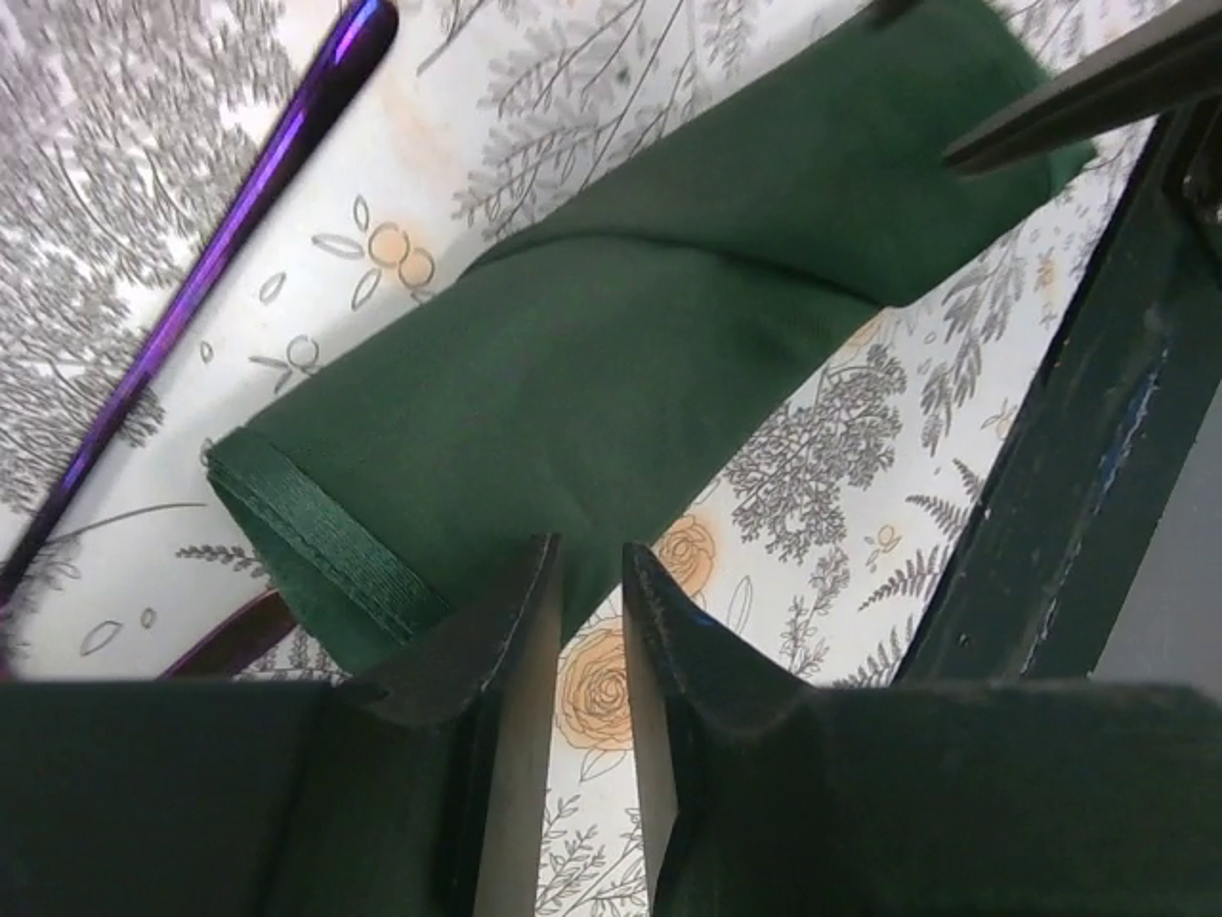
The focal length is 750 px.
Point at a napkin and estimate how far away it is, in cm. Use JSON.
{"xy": [569, 392], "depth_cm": 16.0}
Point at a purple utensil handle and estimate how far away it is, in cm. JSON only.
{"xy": [354, 48], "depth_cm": 16.3}
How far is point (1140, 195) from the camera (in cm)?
32.0
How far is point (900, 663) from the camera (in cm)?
28.1
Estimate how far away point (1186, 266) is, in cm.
34.5
